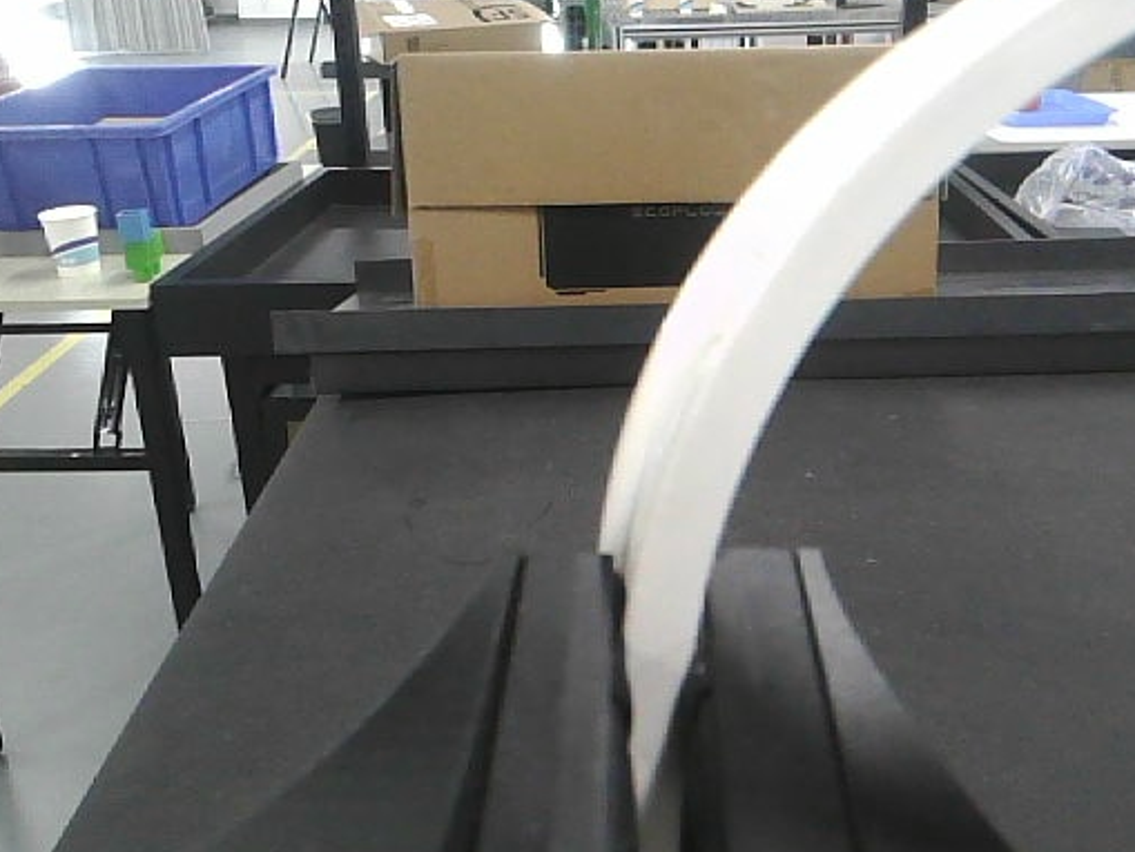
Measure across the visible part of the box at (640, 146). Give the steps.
Actual size ≈ 21.3 cm
Opposite edges: (639, 53), (644, 302)
Size in pixels = √((644 - 639)² + (302 - 53)²) = 249 px
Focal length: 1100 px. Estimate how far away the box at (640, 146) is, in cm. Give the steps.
Distance = focal length × actual size / size in pixels = 1100 × 21.3 / 249 = 94.1 cm
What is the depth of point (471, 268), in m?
0.95
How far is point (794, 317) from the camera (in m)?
0.09
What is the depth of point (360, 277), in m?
1.13
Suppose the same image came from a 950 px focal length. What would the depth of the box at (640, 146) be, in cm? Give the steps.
Distance = focal length × actual size / size in pixels = 950 × 21.3 / 249 = 81.3 cm
